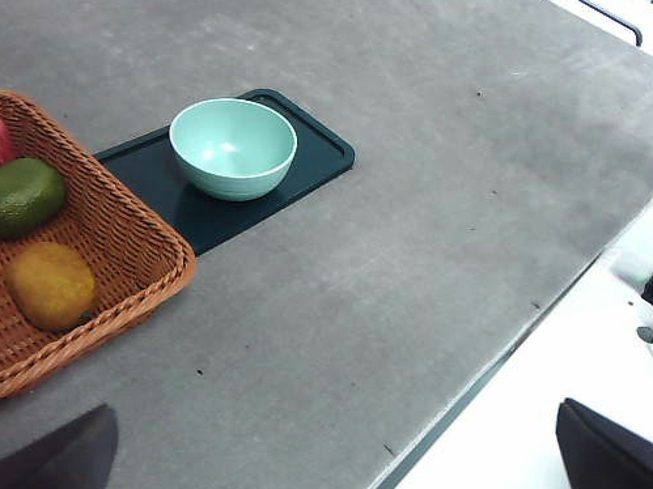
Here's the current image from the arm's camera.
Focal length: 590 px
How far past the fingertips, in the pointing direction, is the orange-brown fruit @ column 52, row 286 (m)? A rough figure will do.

Approximately 0.29 metres.

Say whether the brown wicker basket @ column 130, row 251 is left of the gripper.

Yes.

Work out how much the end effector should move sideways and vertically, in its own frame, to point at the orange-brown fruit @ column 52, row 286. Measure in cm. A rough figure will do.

21 centimetres left and 9 centimetres down.

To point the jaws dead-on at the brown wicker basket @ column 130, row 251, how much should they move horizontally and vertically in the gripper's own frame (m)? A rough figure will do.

0.17 metres left and 0.08 metres down.

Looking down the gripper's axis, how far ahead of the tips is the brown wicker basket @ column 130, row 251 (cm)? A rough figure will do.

Approximately 36 centimetres.

